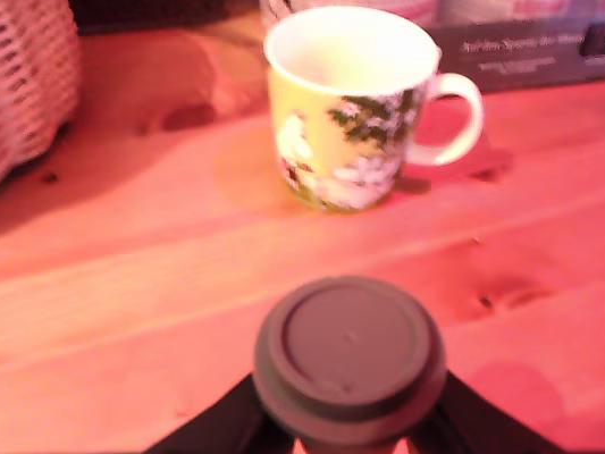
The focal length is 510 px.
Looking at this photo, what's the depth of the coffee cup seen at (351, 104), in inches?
8.7 in.
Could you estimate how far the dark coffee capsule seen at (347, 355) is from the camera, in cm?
8.8 cm.
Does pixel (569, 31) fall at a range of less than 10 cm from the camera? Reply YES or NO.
NO.
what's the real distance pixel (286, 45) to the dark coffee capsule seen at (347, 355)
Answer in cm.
20.9 cm.
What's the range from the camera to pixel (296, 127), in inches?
9.6 in.
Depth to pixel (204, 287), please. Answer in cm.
24.4 cm.
